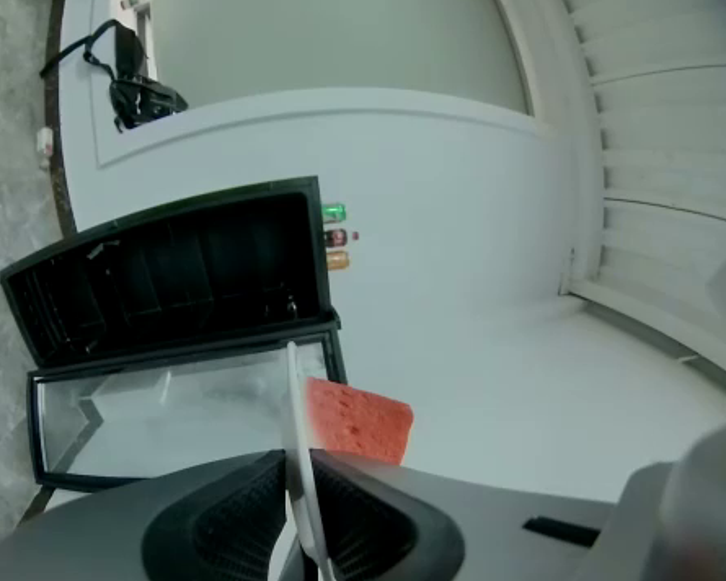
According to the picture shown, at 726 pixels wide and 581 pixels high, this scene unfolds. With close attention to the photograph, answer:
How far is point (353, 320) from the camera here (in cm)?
98.5

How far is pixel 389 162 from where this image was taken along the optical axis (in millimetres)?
956

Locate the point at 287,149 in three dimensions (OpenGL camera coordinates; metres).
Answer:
(-0.251, 0.527, -0.830)

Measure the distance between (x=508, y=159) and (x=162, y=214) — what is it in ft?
4.806

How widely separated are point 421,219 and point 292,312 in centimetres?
66.7

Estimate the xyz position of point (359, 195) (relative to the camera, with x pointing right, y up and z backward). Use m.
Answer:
(-0.004, 0.362, -0.931)

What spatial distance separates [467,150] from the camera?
3.513 ft

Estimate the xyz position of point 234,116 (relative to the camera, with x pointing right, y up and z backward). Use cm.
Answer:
(-43.0, 66.1, -74.3)

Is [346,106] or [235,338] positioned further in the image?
[346,106]

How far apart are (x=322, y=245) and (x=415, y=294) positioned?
58.0cm

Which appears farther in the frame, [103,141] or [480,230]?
[480,230]

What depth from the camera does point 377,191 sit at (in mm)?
952

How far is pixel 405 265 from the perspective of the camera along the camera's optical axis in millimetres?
1030

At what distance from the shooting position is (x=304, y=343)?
608 mm

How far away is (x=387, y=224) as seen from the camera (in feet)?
3.211

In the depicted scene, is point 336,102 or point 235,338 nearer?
point 235,338

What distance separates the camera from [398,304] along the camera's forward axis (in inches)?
41.21

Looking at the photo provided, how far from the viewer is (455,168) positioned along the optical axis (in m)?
1.060

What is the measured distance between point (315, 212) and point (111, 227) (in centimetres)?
51.7

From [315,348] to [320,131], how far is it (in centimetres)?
79.1

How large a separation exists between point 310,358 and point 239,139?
814 millimetres
